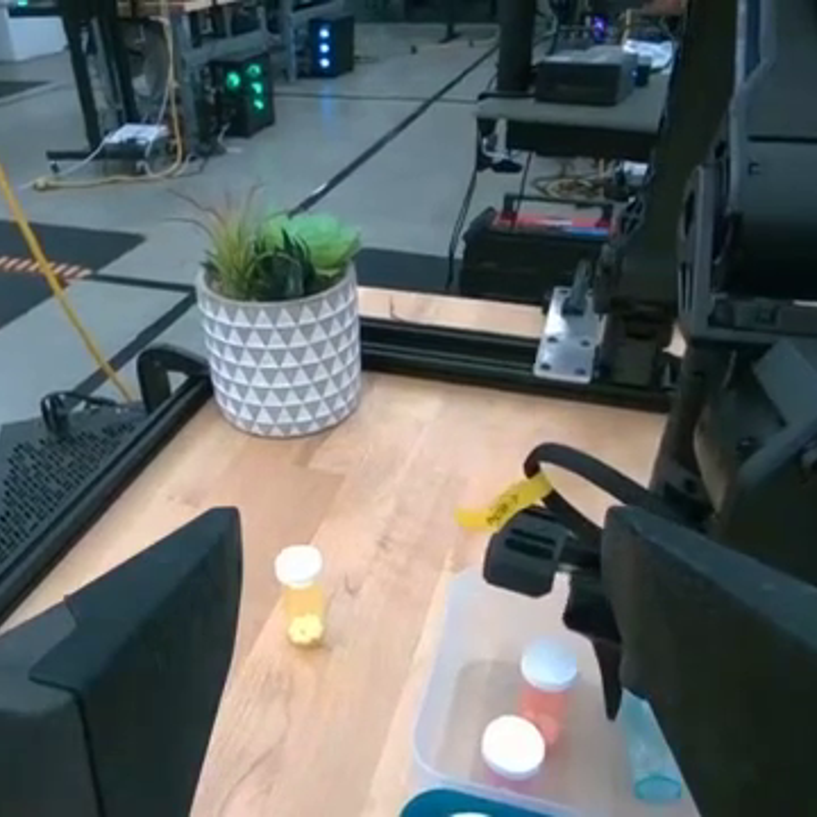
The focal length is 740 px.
Prompt: If a ripple spread out evenly in all directions from the camera, which object would it pass first, the potted plant or the white cap at column 514, row 745?
Response: the white cap

Prompt: To drag the potted plant away from the centre of the photo, which way should it be pulled, left or right?
Response: left

Prompt: With pixel x increasing to the right, is the image centre's x minus the potted plant's x-coordinate negative or positive?
Response: positive

Prompt: If a depth image from this camera shows near things brighter, would the white cap at column 514, row 745 appear darker than the potted plant?
Response: no

